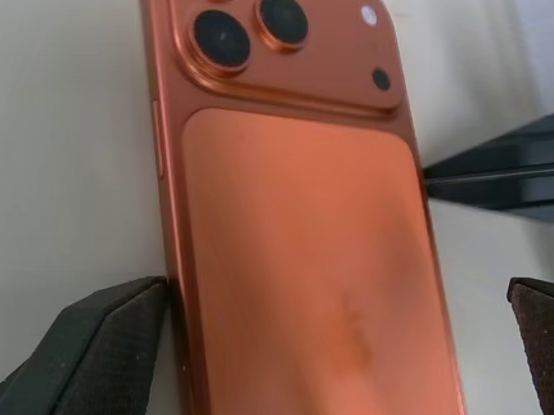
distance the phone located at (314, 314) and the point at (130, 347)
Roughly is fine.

4 cm

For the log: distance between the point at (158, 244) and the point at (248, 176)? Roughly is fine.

2 cm

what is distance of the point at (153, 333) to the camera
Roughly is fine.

9 cm

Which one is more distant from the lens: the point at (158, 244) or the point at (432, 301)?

the point at (432, 301)

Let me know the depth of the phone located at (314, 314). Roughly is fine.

10 cm

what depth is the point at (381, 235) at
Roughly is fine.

12 cm

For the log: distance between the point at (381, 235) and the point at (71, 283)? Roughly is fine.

7 cm

